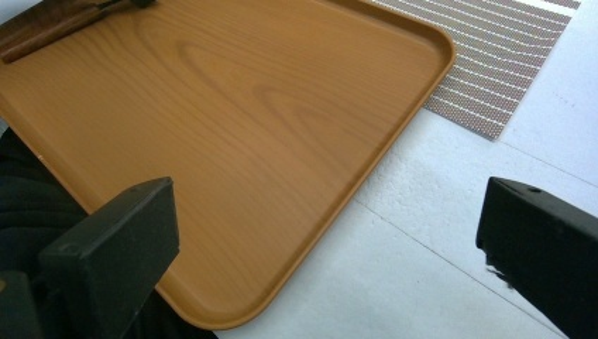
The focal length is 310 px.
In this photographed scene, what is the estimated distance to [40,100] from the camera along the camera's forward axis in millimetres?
259

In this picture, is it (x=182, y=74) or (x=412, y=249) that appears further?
(x=182, y=74)

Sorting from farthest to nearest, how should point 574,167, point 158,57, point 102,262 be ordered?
point 158,57, point 574,167, point 102,262

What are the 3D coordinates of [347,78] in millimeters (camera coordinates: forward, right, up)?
(236, 38, 70)

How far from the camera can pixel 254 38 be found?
0.27 m

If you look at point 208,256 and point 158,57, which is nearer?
point 208,256

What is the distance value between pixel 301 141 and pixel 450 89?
0.388 feet

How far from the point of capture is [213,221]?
0.19 meters

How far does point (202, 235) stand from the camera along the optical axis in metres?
0.19

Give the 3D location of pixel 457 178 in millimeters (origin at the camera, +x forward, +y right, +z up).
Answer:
(193, 100, -6)

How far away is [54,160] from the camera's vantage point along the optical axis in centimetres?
22.4

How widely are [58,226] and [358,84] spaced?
0.753 ft

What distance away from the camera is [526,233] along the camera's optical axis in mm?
77

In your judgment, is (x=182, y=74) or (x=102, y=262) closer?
(x=102, y=262)

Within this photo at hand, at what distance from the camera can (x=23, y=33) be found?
0.998 ft

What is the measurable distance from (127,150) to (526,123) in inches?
11.07

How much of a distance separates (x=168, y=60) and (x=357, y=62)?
163mm

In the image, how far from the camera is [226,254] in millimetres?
179

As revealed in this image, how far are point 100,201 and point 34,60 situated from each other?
189 millimetres

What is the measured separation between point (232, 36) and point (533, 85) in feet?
0.80

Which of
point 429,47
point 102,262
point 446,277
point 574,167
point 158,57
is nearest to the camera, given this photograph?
point 102,262

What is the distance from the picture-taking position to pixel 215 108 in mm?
235

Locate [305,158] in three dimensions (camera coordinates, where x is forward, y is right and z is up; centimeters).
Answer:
(20.6, 0.5, 0.7)
